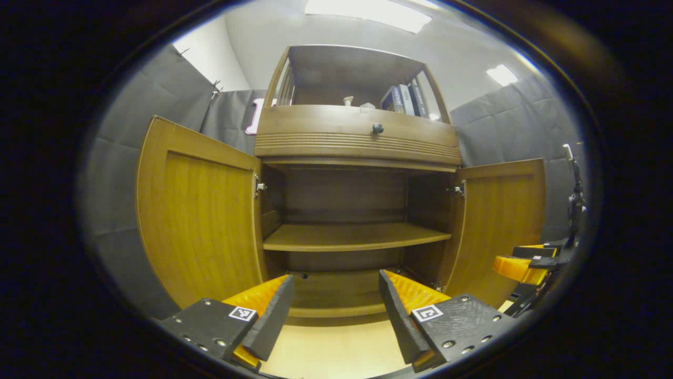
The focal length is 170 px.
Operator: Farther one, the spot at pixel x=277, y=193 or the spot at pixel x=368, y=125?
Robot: The spot at pixel x=277, y=193 lies farther out.
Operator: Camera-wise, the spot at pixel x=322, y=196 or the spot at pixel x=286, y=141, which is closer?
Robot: Closer: the spot at pixel x=286, y=141
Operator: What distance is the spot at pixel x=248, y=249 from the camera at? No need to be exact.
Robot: Around 341 mm.
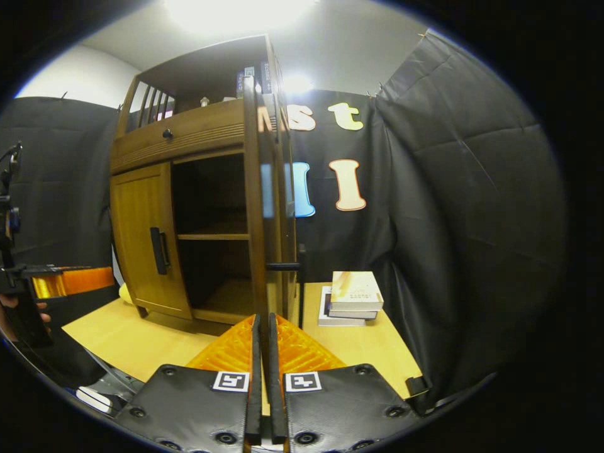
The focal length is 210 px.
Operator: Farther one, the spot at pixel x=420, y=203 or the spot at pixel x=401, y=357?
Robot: The spot at pixel x=420, y=203 lies farther out.
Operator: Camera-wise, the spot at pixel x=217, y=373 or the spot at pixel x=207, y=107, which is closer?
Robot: Closer: the spot at pixel x=217, y=373
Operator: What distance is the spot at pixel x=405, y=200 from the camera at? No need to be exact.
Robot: Around 929 mm.
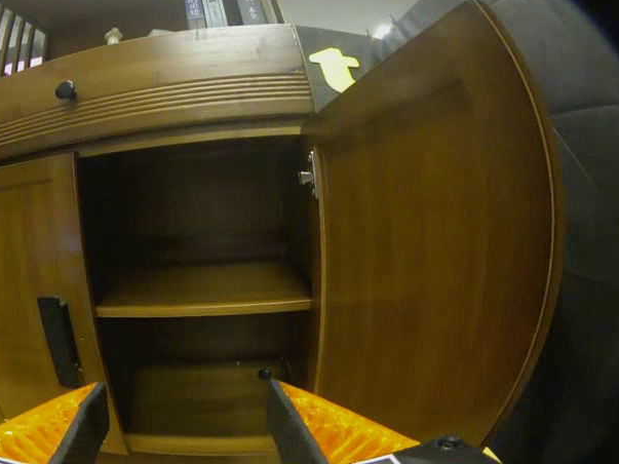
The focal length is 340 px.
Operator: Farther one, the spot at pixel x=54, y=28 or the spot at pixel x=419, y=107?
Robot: The spot at pixel x=54, y=28 lies farther out.
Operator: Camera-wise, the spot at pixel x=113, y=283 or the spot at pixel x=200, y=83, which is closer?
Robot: Closer: the spot at pixel x=200, y=83
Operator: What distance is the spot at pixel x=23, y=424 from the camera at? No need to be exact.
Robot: Around 63 mm.
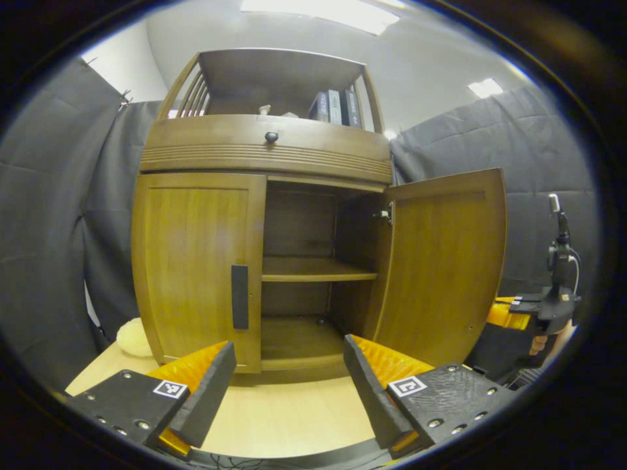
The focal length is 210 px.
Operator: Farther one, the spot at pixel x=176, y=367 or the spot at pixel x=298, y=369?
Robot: The spot at pixel x=298, y=369 lies farther out.
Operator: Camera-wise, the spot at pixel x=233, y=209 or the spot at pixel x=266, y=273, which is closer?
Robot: Closer: the spot at pixel x=233, y=209
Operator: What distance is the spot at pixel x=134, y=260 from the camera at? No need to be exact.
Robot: Around 330 mm.
